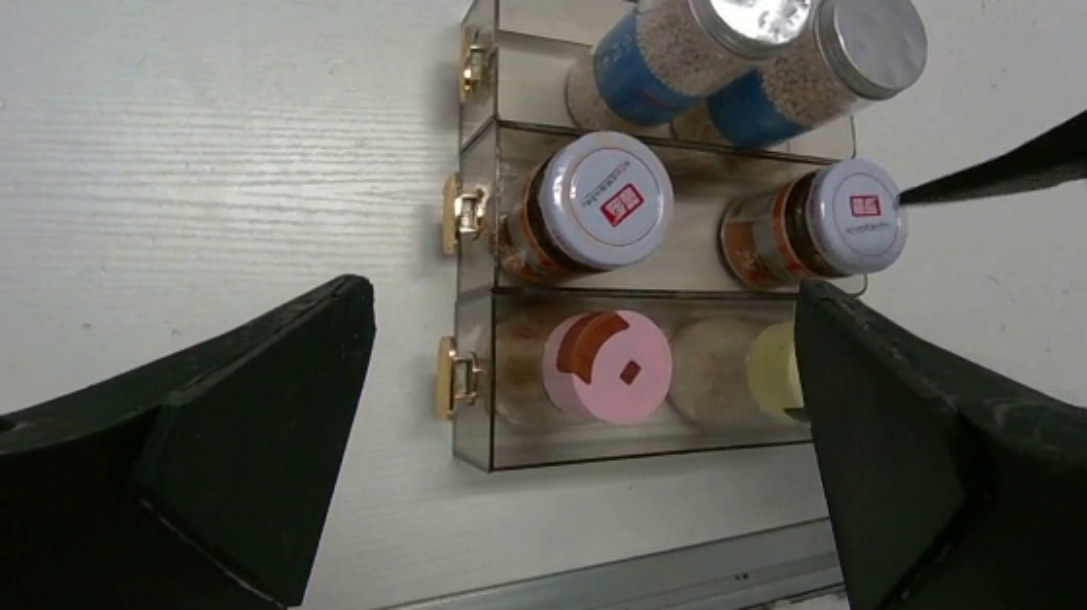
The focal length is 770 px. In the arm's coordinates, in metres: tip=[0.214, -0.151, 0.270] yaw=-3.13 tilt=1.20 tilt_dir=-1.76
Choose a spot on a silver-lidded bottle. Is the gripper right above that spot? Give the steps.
Silver-lidded bottle: pixel (862, 51)
Spot straight below the gripper: (354, 364)
Gap right in the image ≈ 0.184 m
Gap up in the image ≈ 0.138 m
Image right, in the arm's axes = (cos(yaw), sin(yaw)) = (cos(-3.13), sin(-3.13)) = (-1.000, -0.012)
Image up, in the arm's axes = (-sin(yaw), cos(yaw)) = (0.012, -1.000)
Move = gap right × image right + gap up × image up = 0.184 × (-1.000, -0.012) + 0.138 × (0.012, -1.000) = (-0.182, -0.140) m
New position = tip + move = (0.214, -0.151) + (-0.182, -0.140) = (0.032, -0.291) m
Length of the move = √((-0.182)² + (-0.140)²) = 0.230 m
Lined up (within 0.02 m)? 0.230 ≥ 0.02, so no
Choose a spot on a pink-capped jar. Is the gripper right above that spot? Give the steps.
Pink-capped jar: pixel (597, 366)
Spot straight below the gripper: (354, 364)
Gap right in the image ≈ 0.078 m
Gap up in the image ≈ -0.004 m
Image right, in the arm's axes = (cos(yaw), sin(yaw)) = (cos(-3.13), sin(-3.13)) = (-1.000, -0.012)
Image up, in the arm's axes = (-sin(yaw), cos(yaw)) = (0.012, -1.000)
Move = gap right × image right + gap up × image up = 0.078 × (-1.000, -0.012) + (-0.004) × (0.012, -1.000) = (-0.078, 0.003) m
New position = tip + move = (0.214, -0.151) + (-0.078, 0.003) = (0.136, -0.148) m
Length of the move = √((-0.078)² + 0.003²) = 0.078 m
Lined up (within 0.02 m)? 0.078 ≥ 0.02, so no
